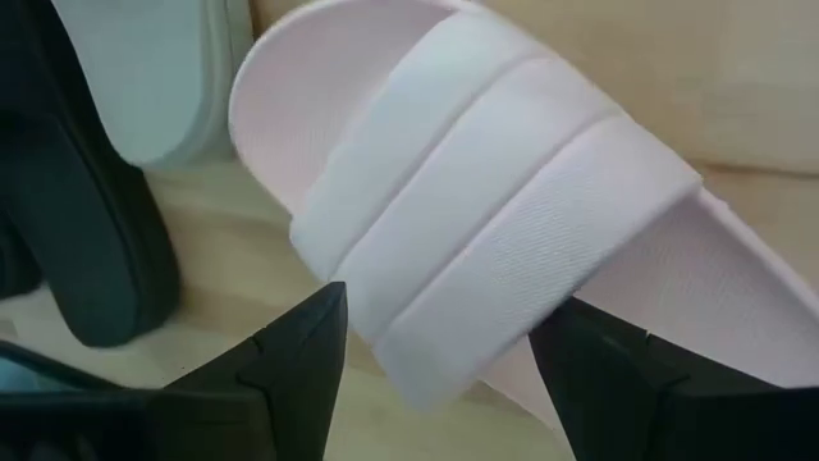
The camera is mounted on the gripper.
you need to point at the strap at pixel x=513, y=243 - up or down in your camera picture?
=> Up.
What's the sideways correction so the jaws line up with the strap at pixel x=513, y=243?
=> Right 1.5 cm.
